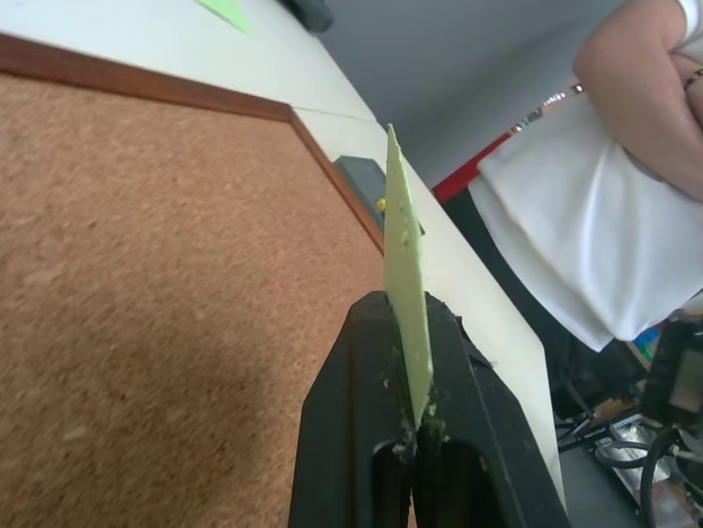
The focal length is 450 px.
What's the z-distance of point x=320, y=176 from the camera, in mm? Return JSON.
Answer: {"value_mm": 304}
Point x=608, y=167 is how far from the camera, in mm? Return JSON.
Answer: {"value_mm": 604}
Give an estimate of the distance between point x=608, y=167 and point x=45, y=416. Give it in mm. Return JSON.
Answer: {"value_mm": 681}
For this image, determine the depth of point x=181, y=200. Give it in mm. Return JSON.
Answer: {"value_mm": 175}
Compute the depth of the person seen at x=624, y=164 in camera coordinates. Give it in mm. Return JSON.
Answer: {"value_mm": 595}
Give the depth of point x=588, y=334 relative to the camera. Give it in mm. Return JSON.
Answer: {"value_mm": 683}
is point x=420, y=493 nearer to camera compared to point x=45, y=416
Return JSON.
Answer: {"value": true}
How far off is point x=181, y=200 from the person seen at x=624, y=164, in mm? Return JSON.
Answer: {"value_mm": 618}
